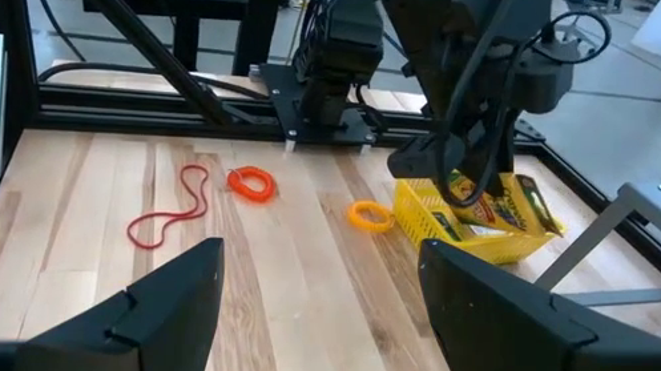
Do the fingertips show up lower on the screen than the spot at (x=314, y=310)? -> no
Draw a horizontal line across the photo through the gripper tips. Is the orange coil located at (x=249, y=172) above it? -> yes
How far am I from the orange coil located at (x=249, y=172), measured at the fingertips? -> 387 mm
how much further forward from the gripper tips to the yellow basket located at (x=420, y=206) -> 291 mm
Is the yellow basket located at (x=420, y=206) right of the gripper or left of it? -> right
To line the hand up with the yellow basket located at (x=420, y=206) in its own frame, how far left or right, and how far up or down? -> 126 mm to the right / 116 mm down
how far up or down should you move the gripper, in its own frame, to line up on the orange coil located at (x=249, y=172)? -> 108 mm down
